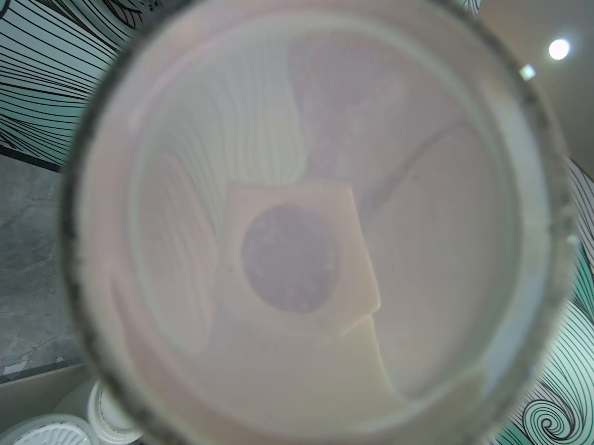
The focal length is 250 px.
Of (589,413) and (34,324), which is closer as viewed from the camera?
(34,324)

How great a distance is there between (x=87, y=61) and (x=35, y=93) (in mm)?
93

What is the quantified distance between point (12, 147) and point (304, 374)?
620 millimetres

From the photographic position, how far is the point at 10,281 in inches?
12.95

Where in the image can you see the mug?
(302, 231)

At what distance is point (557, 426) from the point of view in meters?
0.553

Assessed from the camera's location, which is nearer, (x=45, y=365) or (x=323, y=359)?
(x=323, y=359)

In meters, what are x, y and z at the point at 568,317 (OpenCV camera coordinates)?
(0.661, 0.217, 0.576)

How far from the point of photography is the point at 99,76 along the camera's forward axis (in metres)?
0.426

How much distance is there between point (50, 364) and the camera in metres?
0.315

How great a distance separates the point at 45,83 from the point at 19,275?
27.1cm

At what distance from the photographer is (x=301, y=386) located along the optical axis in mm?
77

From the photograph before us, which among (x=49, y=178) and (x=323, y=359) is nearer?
(x=323, y=359)

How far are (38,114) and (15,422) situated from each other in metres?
0.414

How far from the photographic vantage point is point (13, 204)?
0.379 meters

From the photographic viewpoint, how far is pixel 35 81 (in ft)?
1.293

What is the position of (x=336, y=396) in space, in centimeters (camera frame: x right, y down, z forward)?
(2.6, 10.7, 16.1)

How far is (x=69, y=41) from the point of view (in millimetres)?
377
